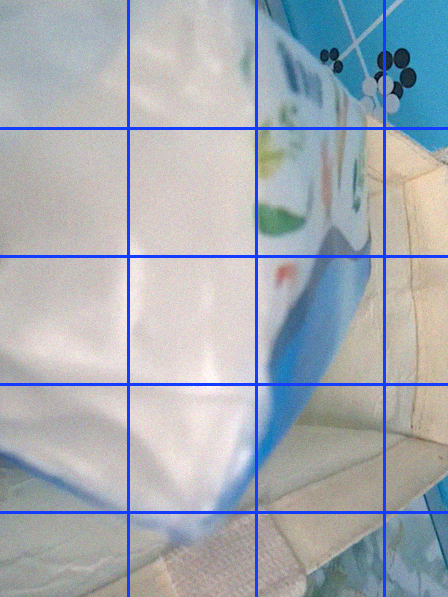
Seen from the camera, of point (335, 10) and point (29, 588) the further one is point (335, 10).
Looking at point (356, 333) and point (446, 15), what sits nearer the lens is point (356, 333).
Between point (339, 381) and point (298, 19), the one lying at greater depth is point (298, 19).
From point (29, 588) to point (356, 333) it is 165 mm.
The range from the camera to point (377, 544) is 571 mm.
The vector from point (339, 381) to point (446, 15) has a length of 381 mm.
